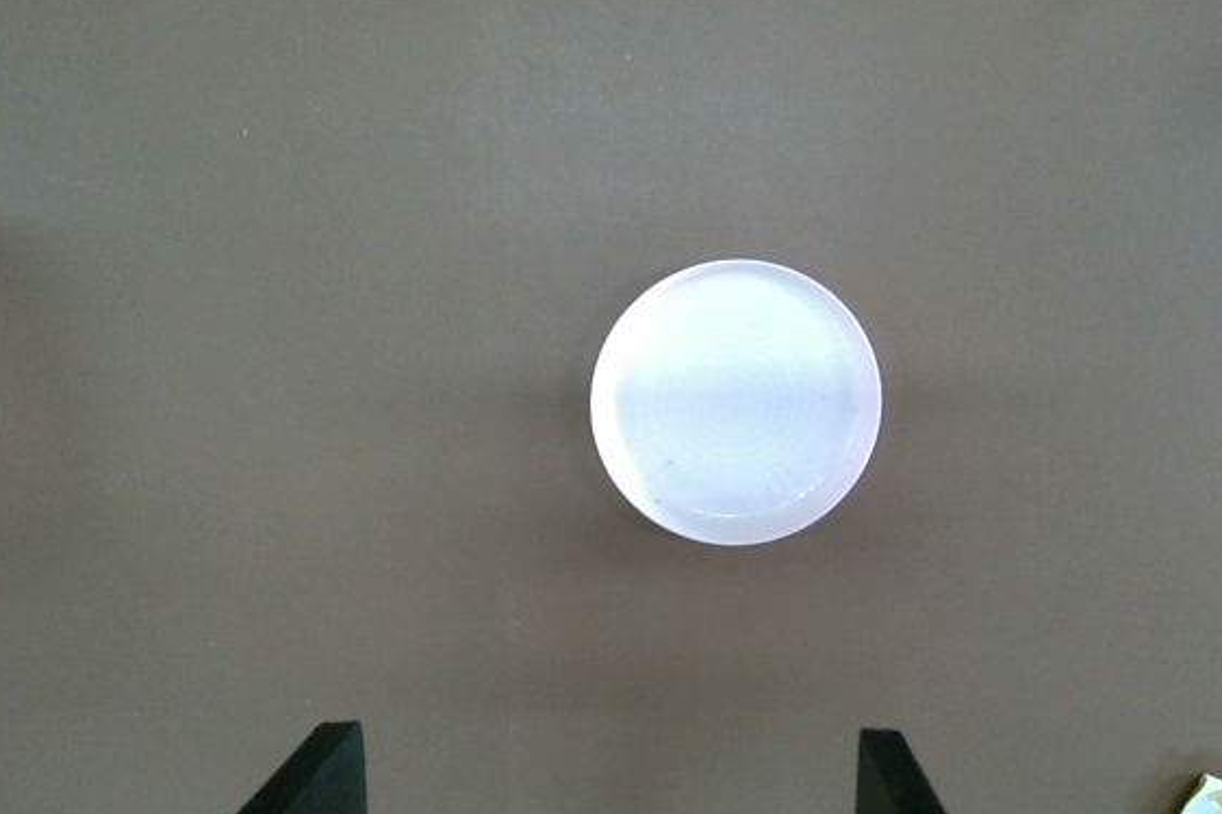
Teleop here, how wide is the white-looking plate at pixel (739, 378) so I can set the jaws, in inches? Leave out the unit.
7.3
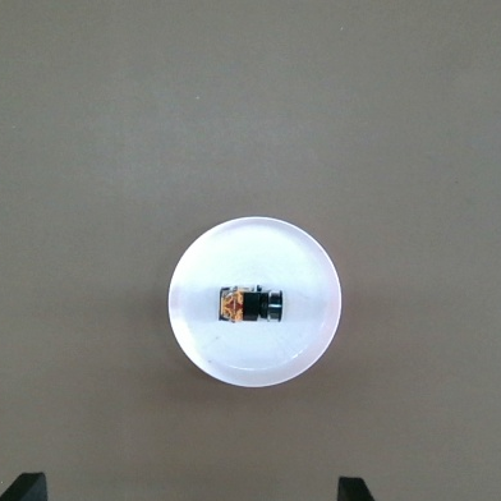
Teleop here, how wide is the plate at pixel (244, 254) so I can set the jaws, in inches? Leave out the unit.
7.2
